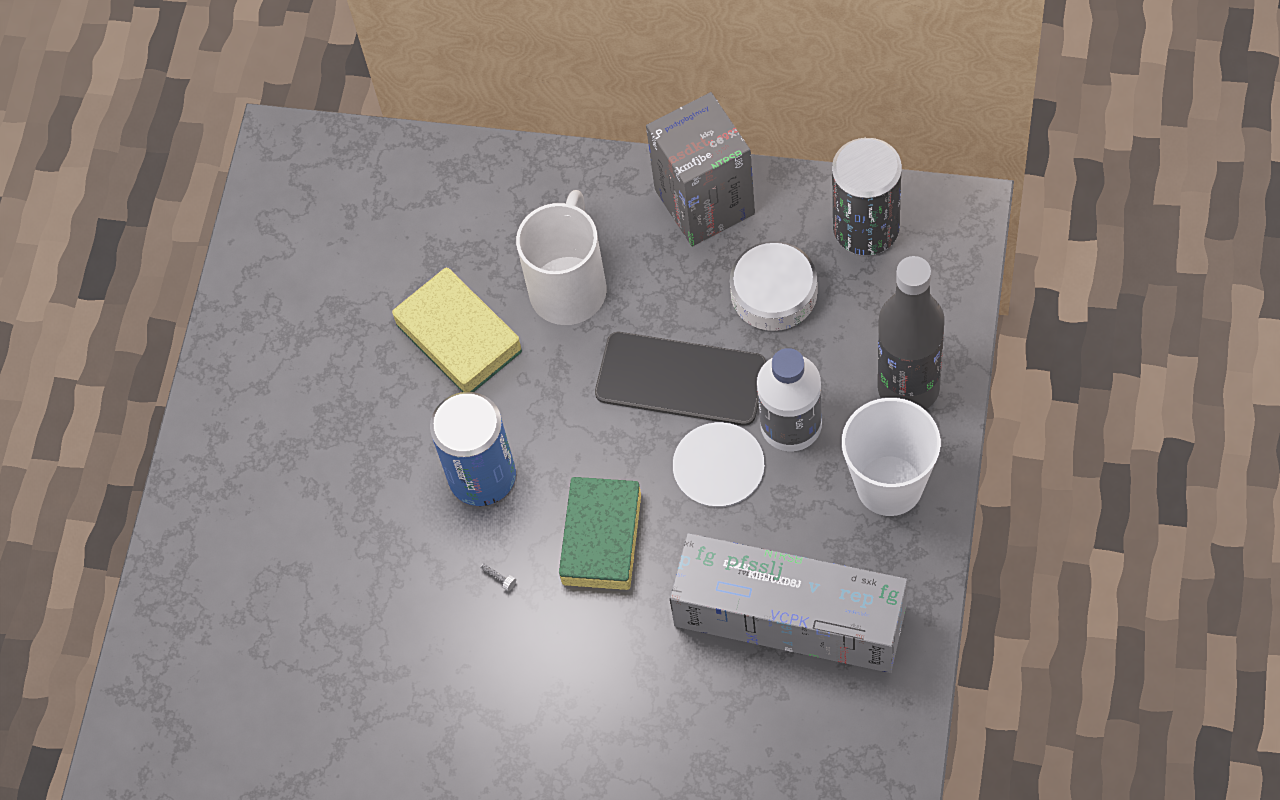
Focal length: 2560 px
**Question:** How wide is the sponge near column 457, row 331 from the gripper's point of view?
**Answer:** 8 centimeters

**Question:** Determine the length of the phone.
**Answer:** 15 centimeters

**Question:** How long is the sponge near column 457, row 331 in reality?
**Answer:** 12 centimeters

**Question:** From the camera, how far is the mug near column 562, row 261?
**Answer:** 255 centimeters

